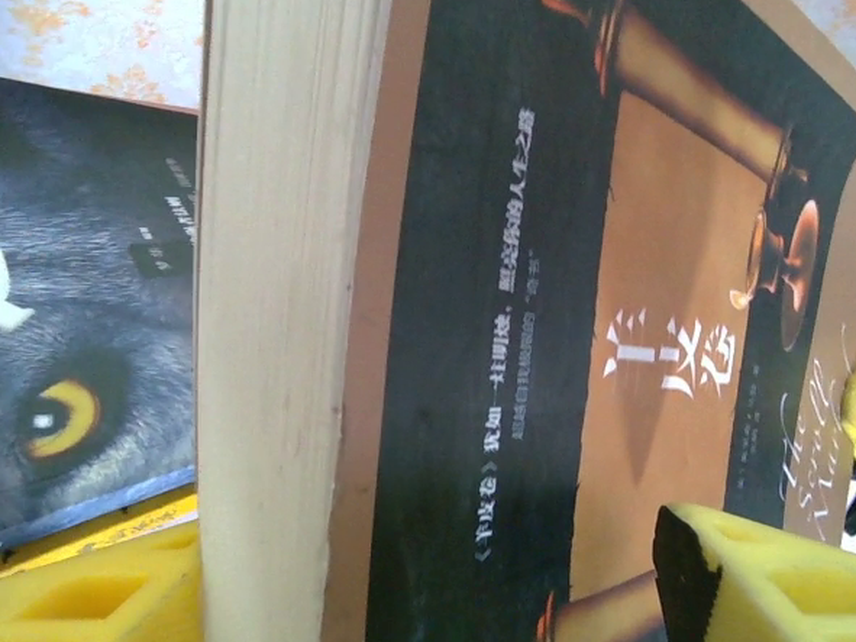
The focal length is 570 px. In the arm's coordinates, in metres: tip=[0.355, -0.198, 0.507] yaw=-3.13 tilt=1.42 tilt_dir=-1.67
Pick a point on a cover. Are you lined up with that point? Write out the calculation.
Cover: pixel (97, 232)
Going straight down, the gripper lands at: (463, 532)
Error right in the picture ~ -0.094 m
Error up in the picture ~ 0.095 m
Picture right, in the arm's axes = (cos(yaw), sin(yaw)) = (cos(-3.13), sin(-3.13)) = (-1.000, -0.012)
Picture up, in the arm's axes = (-sin(yaw), cos(yaw)) = (0.012, -1.000)
Move = error right * picture right + error up * picture up = -0.094 * (-1.000, -0.012) + 0.095 * (0.012, -1.000) = (0.095, -0.094) m
New position = tip + move = (0.355, -0.198) + (0.095, -0.094) = (0.450, -0.292) m
Length of the move = sqrt(0.095**2 + (-0.094)**2) = 0.134 m
Lined up (within 0.02 m)? 0.134 >= 0.02, so no
